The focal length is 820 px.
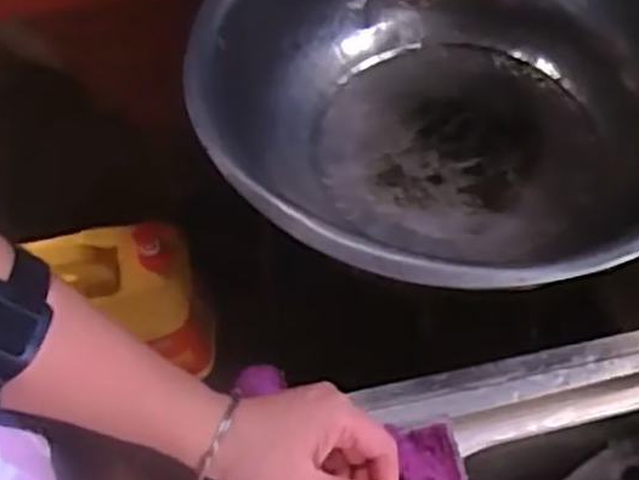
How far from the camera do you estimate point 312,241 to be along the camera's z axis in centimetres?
51.8

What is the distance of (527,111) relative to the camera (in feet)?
2.366

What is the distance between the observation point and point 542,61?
0.733 meters

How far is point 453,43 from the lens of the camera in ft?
2.497

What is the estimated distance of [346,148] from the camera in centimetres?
71.8

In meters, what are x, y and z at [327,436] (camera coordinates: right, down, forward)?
(0.006, 0.106, 0.462)

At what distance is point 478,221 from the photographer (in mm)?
665

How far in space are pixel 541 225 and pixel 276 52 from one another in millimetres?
270

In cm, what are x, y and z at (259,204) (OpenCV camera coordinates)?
(-3.8, -2.4, 53.4)

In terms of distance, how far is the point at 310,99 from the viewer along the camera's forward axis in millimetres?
726

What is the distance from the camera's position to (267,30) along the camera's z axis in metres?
0.702

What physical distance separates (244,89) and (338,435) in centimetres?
31.0

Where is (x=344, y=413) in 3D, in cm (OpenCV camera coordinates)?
(1.5, 9.5, 46.7)

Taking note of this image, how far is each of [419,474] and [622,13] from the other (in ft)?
1.459

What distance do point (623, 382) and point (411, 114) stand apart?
0.306m

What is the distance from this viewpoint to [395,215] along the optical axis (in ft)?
2.214

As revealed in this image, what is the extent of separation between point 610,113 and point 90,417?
1.615ft
